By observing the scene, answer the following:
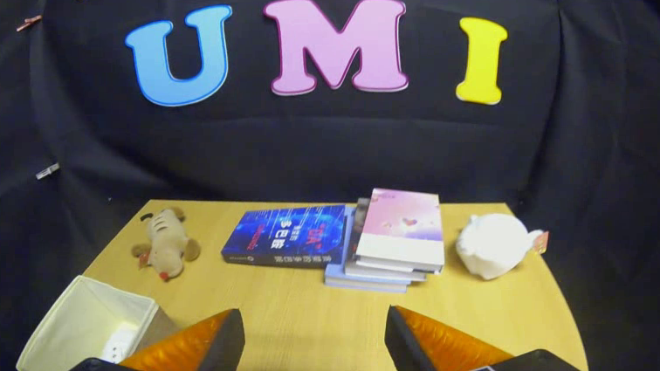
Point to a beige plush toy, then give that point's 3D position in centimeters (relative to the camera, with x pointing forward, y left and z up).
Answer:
[166,243], at (58.0, 38.3, -15.3)

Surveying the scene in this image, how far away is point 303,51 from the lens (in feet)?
2.222

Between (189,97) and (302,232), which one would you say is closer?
(302,232)

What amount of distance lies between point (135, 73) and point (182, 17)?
25.7 centimetres

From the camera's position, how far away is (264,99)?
746mm

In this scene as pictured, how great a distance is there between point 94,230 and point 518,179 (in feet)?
5.534

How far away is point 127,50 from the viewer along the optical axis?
645mm

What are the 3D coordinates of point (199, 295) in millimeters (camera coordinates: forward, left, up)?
(509, 270, -259)

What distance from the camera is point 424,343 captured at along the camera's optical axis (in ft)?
0.329

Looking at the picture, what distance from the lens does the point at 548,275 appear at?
462mm

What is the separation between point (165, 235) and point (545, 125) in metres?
1.216

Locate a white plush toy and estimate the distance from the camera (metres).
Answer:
(496, 243), 0.459 metres

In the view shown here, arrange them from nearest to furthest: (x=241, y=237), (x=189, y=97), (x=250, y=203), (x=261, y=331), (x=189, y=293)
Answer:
1. (x=261, y=331)
2. (x=189, y=293)
3. (x=241, y=237)
4. (x=189, y=97)
5. (x=250, y=203)

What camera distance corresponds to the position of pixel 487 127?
778mm

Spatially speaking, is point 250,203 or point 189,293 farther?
point 250,203

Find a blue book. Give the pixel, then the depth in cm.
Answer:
[286,235], 61.2 cm

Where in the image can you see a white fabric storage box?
[85, 326]

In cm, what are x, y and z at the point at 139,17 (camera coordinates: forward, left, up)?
(58.9, 58.0, 62.5)

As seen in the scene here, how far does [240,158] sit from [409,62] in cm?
58.4

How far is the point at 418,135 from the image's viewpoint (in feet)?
2.600

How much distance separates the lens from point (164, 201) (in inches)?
36.75
